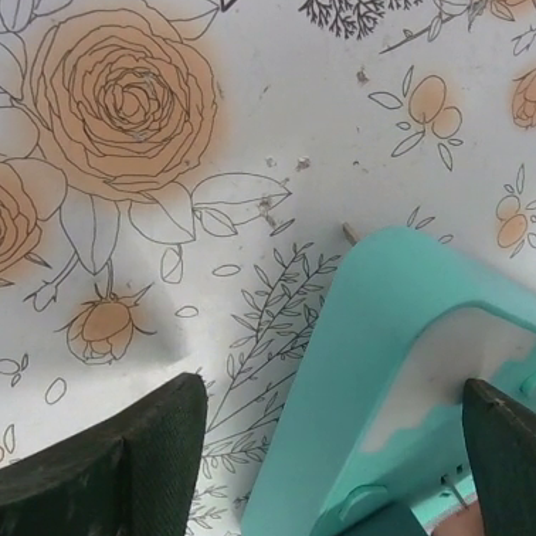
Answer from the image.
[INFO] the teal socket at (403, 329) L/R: right
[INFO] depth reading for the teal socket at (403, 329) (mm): 120
